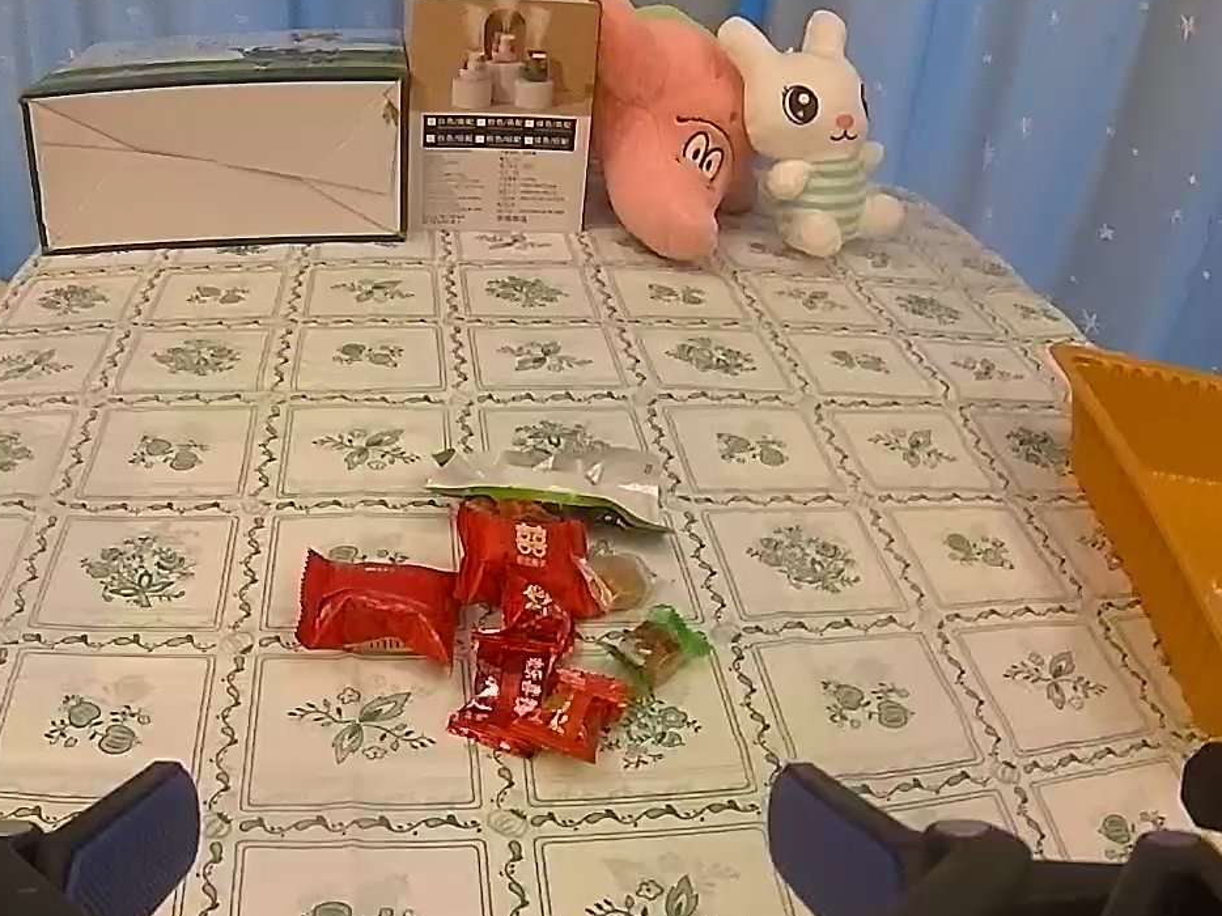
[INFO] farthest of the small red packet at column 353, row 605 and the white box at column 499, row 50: The white box.
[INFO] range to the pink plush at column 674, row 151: 26.4 inches.
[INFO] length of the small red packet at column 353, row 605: 2.4 inches.
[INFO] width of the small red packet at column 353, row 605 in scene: 1.4 inches.
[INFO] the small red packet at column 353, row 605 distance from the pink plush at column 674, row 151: 18.5 inches.
